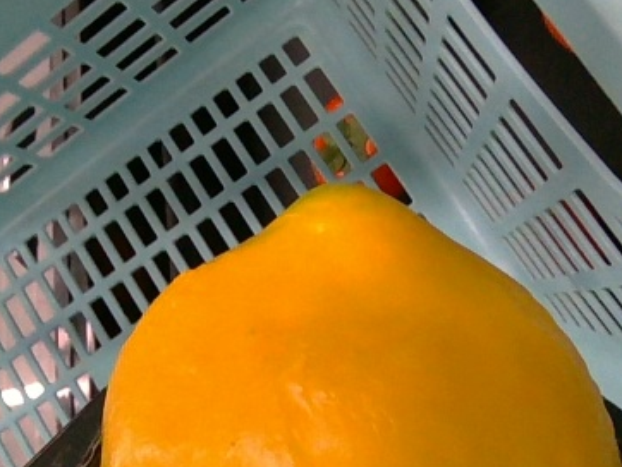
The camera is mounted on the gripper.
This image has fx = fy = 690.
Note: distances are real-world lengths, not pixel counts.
pixel (x=236, y=97)–pixel (x=236, y=309) distance - 264 mm
nearer the camera, pixel (x=253, y=445) or pixel (x=236, y=97) - Pixel (x=253, y=445)
pixel (x=115, y=110) range from camera - 319 mm
